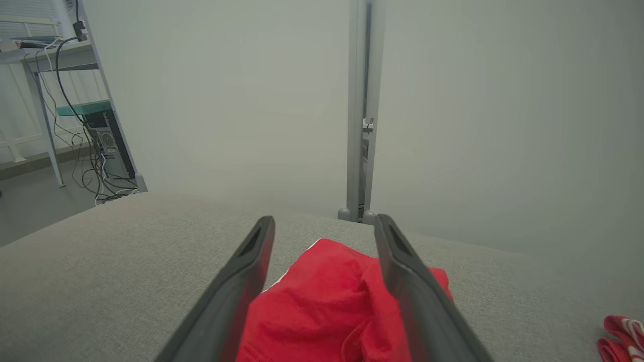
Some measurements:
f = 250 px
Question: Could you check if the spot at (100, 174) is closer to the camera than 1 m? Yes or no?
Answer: no

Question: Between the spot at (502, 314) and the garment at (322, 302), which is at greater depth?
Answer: the spot at (502, 314)

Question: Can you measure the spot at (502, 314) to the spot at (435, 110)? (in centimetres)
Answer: around 43.3 cm

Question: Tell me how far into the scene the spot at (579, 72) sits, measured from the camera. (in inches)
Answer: around 16.1 in

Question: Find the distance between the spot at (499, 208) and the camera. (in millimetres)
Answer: around 561 mm

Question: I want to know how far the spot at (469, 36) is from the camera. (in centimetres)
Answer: around 45.8 cm

